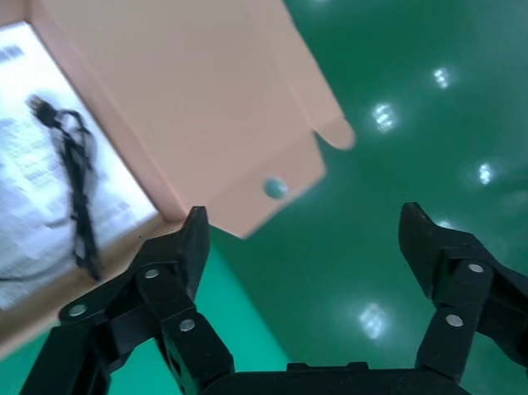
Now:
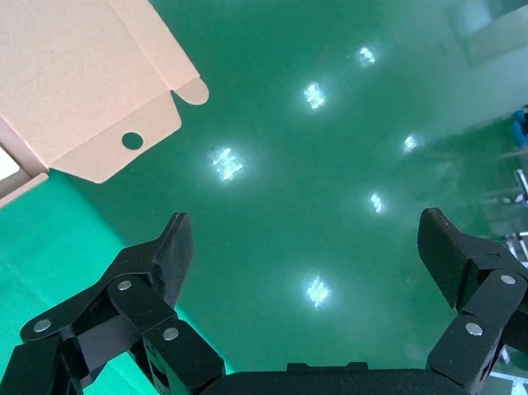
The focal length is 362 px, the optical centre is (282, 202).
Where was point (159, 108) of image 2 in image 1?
[301, 151]
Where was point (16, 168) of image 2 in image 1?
[154, 213]
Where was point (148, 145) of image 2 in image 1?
[291, 196]
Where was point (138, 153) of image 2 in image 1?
[282, 204]
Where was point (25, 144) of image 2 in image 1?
[172, 190]
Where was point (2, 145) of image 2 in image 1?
[141, 187]
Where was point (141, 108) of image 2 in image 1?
[284, 150]
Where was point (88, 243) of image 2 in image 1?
[213, 296]
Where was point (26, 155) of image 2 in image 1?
[170, 202]
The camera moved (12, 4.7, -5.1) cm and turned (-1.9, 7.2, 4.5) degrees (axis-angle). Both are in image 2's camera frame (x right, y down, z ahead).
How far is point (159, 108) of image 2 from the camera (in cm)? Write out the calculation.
In image 1: (301, 151)
Lens distortion: small
Without the rotation = (301, 151) rotated by (1.9, -7.2, -4.5) degrees = (251, 139)
Shift in x = 251 - 159 = 92 px
Pixels from centre = 251 - 282 = -31 px
Depth = (focal length × move right - pixels from centre × move ahead) / shift = (362 × 12 - (-31) × (-5.1)) / 92 = (4344 - 158.1) / 92 = 4185.9 / 92 = 45.5 cm
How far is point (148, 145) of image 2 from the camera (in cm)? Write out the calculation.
In image 1: (291, 196)
Lens distortion: small
Without the rotation = (291, 196) rotated by (1.9, -7.2, -4.5) degrees = (244, 185)
Shift in x = 244 - 148 = 96 px
Pixels from centre = 244 - 282 = -38 px
Depth = (focal length × move right - pixels from centre × move ahead) / shift = (362 × 12 - (-38) × (-5.1)) / 96 = (4344 - 193.8) / 96 = 4150.2 / 96 = 43.2 cm
